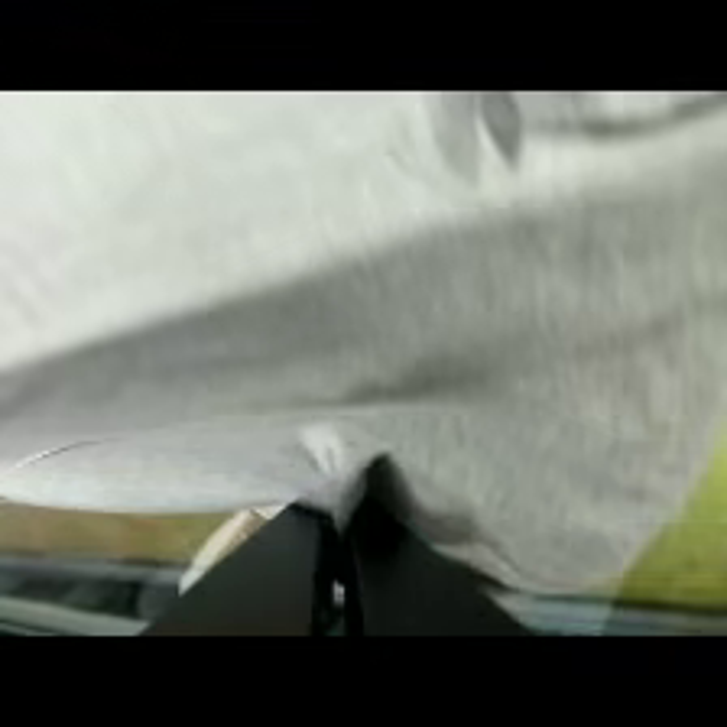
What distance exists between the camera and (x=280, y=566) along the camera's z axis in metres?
0.119

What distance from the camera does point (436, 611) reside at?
10.5cm

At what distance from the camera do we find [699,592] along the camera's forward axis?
0.867 feet

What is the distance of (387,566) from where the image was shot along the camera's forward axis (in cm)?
12.1

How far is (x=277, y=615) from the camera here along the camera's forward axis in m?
0.105

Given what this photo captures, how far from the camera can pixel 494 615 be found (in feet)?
0.348

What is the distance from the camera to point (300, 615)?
10.8 centimetres

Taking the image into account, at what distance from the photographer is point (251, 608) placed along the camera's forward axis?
0.105 meters

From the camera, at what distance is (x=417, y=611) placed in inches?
4.13
